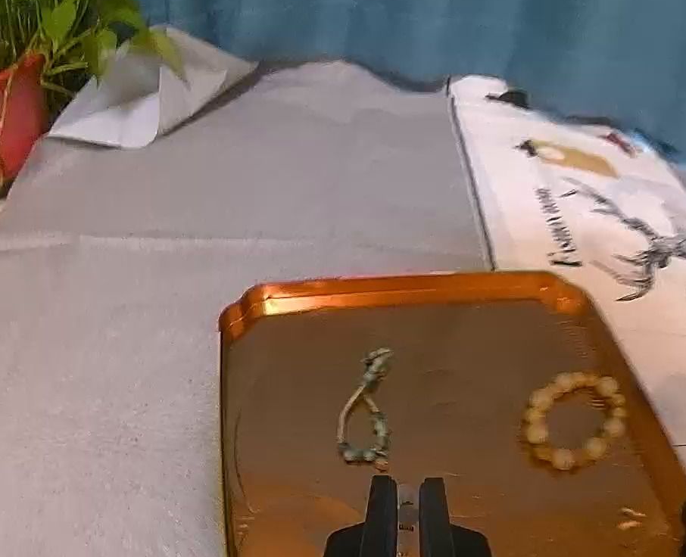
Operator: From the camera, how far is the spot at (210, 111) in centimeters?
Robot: 54.5cm
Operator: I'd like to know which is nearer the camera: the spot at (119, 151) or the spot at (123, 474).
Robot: the spot at (123, 474)
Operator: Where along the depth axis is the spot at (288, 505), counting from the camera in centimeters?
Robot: 20.7cm
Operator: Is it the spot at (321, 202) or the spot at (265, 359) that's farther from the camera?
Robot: the spot at (321, 202)
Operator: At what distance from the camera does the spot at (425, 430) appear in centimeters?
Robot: 23.8cm
